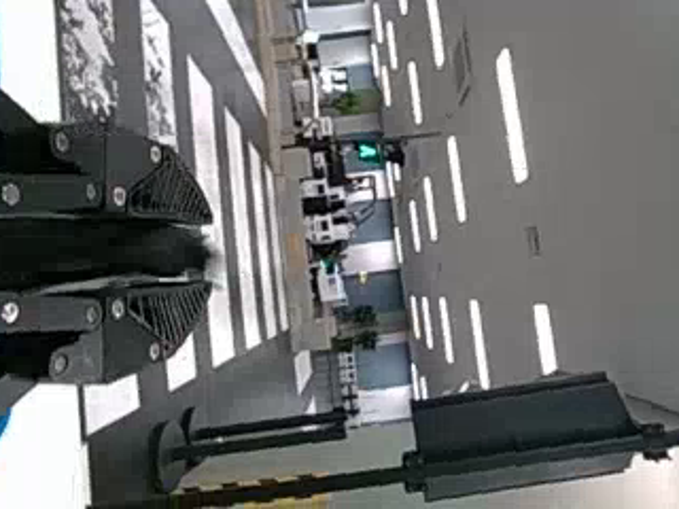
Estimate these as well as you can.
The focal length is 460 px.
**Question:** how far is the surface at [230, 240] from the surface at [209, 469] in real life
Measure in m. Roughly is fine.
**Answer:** 1.78 m

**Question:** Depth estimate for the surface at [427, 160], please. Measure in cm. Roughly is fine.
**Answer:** 799 cm

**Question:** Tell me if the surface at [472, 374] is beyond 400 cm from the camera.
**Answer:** yes

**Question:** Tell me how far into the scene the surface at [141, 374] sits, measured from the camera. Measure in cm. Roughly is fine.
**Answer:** 201 cm

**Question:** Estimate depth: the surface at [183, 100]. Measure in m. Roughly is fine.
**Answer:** 3.01 m

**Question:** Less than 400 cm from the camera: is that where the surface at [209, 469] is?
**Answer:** yes

